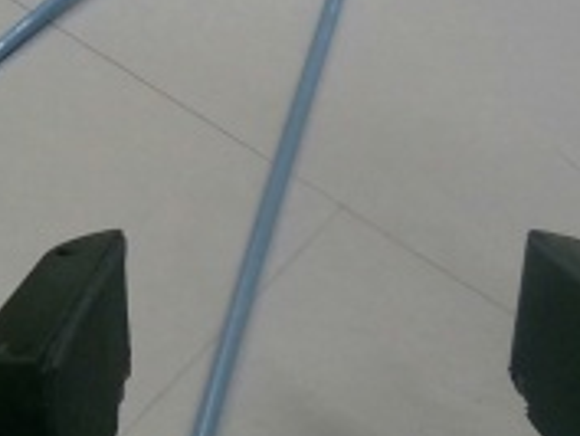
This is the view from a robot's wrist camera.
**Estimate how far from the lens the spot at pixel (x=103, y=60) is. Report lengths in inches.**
approx. 8.3 in

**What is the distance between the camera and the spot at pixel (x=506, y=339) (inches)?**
approx. 6.3 in

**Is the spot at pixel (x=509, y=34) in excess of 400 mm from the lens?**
no

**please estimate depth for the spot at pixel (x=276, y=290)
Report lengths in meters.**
approx. 0.166 m

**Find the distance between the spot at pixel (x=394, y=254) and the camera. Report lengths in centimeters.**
approx. 17.2 cm

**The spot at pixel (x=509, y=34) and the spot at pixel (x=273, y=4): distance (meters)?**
approx. 0.071 m

